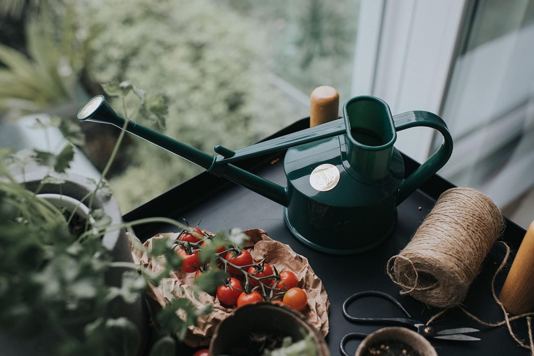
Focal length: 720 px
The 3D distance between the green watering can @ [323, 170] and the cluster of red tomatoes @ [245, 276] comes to 0.13 m.
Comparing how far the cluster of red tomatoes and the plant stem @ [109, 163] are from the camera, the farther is the cluster of red tomatoes.
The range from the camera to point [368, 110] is 0.71 m.
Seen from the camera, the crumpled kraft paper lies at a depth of 0.68 m.
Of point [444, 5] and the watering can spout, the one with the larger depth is point [444, 5].
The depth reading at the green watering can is 0.71 m.
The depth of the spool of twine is 0.66 m.
